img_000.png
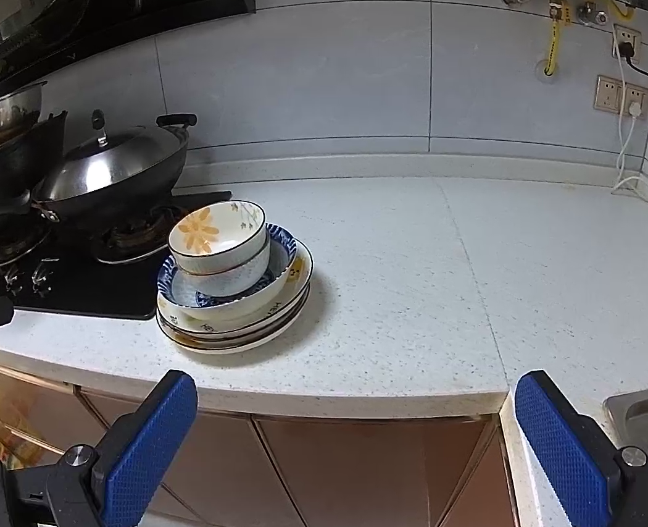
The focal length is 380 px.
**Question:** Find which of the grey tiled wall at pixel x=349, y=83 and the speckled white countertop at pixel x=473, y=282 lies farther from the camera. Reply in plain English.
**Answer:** Of the grey tiled wall at pixel x=349, y=83 and the speckled white countertop at pixel x=473, y=282, the more remote from the camera is the grey tiled wall.

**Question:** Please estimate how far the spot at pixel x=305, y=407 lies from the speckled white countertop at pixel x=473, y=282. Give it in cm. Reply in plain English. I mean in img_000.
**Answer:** The real-world distance between the spot at pixel x=305, y=407 and the speckled white countertop at pixel x=473, y=282 is approximately 27.5 centimetres.

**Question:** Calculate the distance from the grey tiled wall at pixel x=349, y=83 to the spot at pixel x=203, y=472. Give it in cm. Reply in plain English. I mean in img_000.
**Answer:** Going straight from the grey tiled wall at pixel x=349, y=83 to the spot at pixel x=203, y=472 covers 79.0 centimetres.

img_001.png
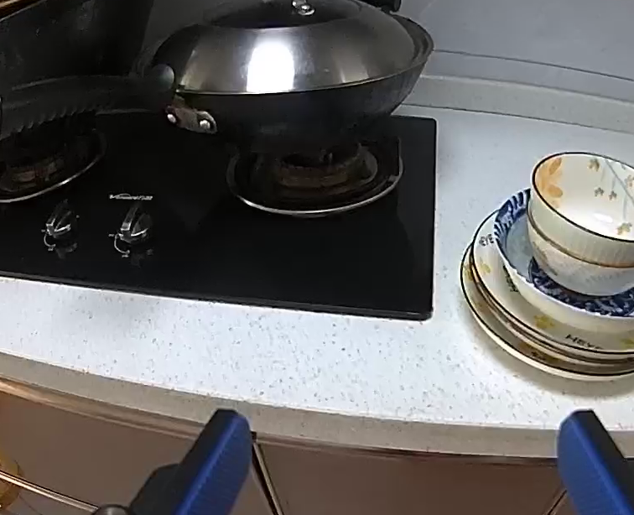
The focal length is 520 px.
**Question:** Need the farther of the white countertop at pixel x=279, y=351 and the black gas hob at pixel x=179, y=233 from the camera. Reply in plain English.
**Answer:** Measured from the camera, the farther of the white countertop at pixel x=279, y=351 and the black gas hob at pixel x=179, y=233 is the black gas hob.

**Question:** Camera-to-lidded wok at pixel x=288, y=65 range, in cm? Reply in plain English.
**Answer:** The depth of the lidded wok at pixel x=288, y=65 is 42.6 centimetres.

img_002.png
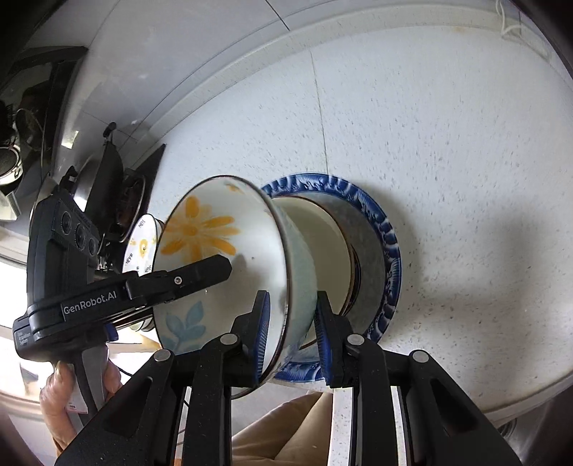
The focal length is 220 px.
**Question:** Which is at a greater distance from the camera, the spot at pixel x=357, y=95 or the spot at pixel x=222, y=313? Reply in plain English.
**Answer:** For the spot at pixel x=357, y=95 versus the spot at pixel x=222, y=313, the deeper object is the spot at pixel x=357, y=95.

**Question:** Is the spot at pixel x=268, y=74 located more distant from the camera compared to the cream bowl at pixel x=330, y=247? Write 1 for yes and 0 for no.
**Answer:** 1

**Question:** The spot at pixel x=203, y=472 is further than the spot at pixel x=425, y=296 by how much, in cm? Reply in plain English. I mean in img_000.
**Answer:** From the viewpoint, the spot at pixel x=203, y=472 is farther than the spot at pixel x=425, y=296 by approximately 10.1 centimetres.

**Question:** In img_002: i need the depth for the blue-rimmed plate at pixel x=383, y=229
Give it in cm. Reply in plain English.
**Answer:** The range from the camera to the blue-rimmed plate at pixel x=383, y=229 is 16.1 centimetres.

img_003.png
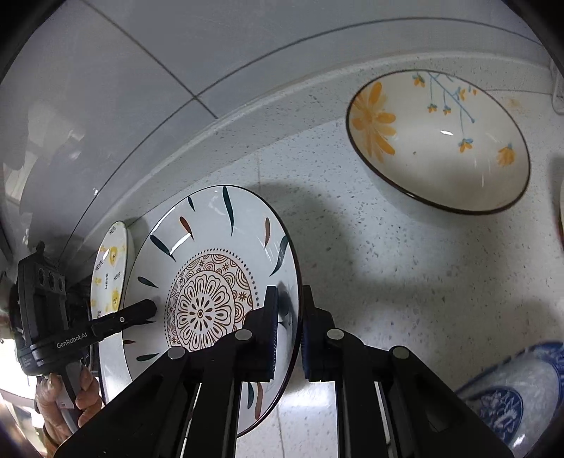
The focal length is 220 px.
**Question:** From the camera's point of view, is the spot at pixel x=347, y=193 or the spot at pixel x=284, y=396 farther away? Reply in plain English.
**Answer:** Out of the spot at pixel x=284, y=396 and the spot at pixel x=347, y=193, the one further from the camera is the spot at pixel x=347, y=193.

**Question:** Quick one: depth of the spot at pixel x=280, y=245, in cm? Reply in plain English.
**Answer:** The depth of the spot at pixel x=280, y=245 is 13.1 centimetres.

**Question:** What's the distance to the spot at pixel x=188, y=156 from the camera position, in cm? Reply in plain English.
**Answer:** The distance from the camera to the spot at pixel x=188, y=156 is 26.2 centimetres.

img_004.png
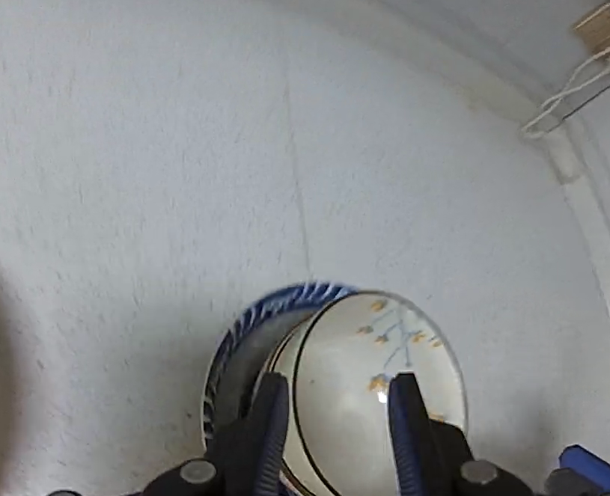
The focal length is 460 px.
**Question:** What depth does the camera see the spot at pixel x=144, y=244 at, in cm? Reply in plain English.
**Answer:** The camera is separated from the spot at pixel x=144, y=244 by 27.7 centimetres.

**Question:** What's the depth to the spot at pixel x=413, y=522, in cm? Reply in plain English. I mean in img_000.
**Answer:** The spot at pixel x=413, y=522 is at a depth of 65.2 centimetres.

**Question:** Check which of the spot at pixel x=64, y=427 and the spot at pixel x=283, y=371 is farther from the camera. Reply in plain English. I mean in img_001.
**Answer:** Between the spot at pixel x=64, y=427 and the spot at pixel x=283, y=371, the greater distance from the camera belongs to the spot at pixel x=64, y=427.

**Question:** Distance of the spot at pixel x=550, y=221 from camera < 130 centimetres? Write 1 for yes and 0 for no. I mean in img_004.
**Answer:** 1

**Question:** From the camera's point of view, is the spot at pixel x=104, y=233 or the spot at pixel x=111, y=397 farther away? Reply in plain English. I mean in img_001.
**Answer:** Comparing the spot at pixel x=104, y=233 and the spot at pixel x=111, y=397, the more distant object is the spot at pixel x=104, y=233.

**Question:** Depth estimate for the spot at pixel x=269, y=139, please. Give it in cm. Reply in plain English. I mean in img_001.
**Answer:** The depth at the spot at pixel x=269, y=139 is 45.7 centimetres.

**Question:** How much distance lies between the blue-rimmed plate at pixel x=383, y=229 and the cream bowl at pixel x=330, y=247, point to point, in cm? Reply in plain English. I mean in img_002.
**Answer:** A string stretched from the blue-rimmed plate at pixel x=383, y=229 to the cream bowl at pixel x=330, y=247 would measure 4.6 centimetres.

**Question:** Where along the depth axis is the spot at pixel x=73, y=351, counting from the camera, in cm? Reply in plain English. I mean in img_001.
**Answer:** From the look of it, the spot at pixel x=73, y=351 is 41.2 centimetres from the camera.

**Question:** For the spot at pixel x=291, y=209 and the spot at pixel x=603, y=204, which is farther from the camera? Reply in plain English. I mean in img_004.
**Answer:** Depth comparison of the spot at pixel x=291, y=209 and the spot at pixel x=603, y=204: the farther is the spot at pixel x=603, y=204.

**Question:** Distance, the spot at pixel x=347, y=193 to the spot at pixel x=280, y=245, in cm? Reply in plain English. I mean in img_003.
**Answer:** The distance separating the spot at pixel x=347, y=193 and the spot at pixel x=280, y=245 is roughly 8.3 centimetres.

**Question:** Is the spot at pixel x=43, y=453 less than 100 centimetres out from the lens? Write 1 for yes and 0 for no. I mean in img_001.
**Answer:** 1

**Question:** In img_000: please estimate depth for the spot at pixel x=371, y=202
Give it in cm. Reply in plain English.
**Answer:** The spot at pixel x=371, y=202 lies at roughly 69.5 centimetres from the camera.

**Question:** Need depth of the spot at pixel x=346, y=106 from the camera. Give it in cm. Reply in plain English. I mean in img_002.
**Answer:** In camera coordinates, the spot at pixel x=346, y=106 has a depth of 25.2 centimetres.

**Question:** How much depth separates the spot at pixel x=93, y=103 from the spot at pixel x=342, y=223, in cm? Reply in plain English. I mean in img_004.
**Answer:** The distance from the camera to the spot at pixel x=342, y=223 minus the distance to the spot at pixel x=93, y=103 comes out to 7.9 centimetres.

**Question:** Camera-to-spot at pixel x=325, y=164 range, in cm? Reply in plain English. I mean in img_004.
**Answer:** The estimated depth of the spot at pixel x=325, y=164 from the camera is 39.8 centimetres.

